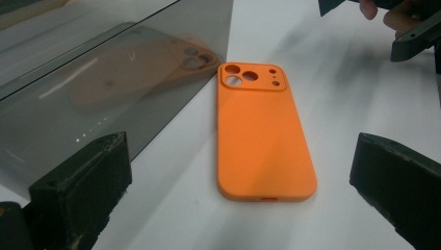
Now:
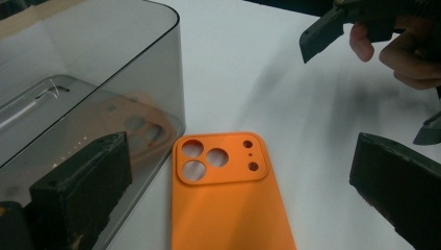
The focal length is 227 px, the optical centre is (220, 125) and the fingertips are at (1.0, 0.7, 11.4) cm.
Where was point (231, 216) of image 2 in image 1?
[258, 107]
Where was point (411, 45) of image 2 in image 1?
[409, 10]
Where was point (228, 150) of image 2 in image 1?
[258, 73]
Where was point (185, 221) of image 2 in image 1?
[227, 107]
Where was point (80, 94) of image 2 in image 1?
[148, 35]
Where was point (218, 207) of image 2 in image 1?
[250, 102]
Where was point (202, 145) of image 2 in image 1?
[239, 68]
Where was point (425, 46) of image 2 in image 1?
[420, 11]
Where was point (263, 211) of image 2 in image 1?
[281, 108]
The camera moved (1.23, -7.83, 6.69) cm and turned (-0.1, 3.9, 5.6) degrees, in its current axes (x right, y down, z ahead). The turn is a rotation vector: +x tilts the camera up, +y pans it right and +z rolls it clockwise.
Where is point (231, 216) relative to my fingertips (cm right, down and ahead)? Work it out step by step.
Same point in image 1: (258, 107)
Lens distortion: small
With the camera's turn undone = (258, 107) rotated by (0.1, -3.9, -5.6) degrees = (240, 104)
Parallax in y = 104 - 216 = -112 px
Pixels from centre = 104 - 125 = -21 px
Depth = (focal length * move down - pixels from centre * move ahead) / parallax = (227 * (-7.83) - (-21) * 6.69) / (-112) = (-1777.41 - (-140.49)) / (-112) = -1636.92 / (-112) = 14.6 cm
Right of the camera = (x - centre x) * depth / focal length = (231 - 220) * 14.6 / 227 = 0.7 cm
Down from the camera = (y - centre y) * depth / focal length = (216 - 125) * 14.6 / 227 = 5.9 cm
From the fingertips = (right, down, depth) - fingertips = (0.7, 5.9, 14.6) - (1.0, 0.7, 11.4) = (-0.3, 5.2, 3.2) cm
Would the fingertips close on that exact spot? no
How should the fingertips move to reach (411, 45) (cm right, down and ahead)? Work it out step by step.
Same point in image 1: (409, 10)
Lens distortion: small
With the camera's turn undone = (409, 10) rotated by (0.1, -3.9, -5.6) degrees = (373, -1)
Parallax in y = -1 - 45 = -46 px
Pixels from centre = -1 - 125 = -126 px
Depth = (focal length * move down - pixels from centre * move ahead) / parallax = (227 * (-7.83) - (-126) * 6.69) / (-46) = (-1777.41 - (-842.94)) / (-46) = -934.47 / (-46) = 20.3 cm
Right of the camera ≈ 17.3 cm
Down from the camera ≈ -7.3 cm
From the fingertips = (right, down, depth) - fingertips = (17.3, -7.3, 20.3) - (1.0, 0.7, 11.4) = (16.3, -8.0, 8.9) cm
Would the fingertips close on that exact spot? no
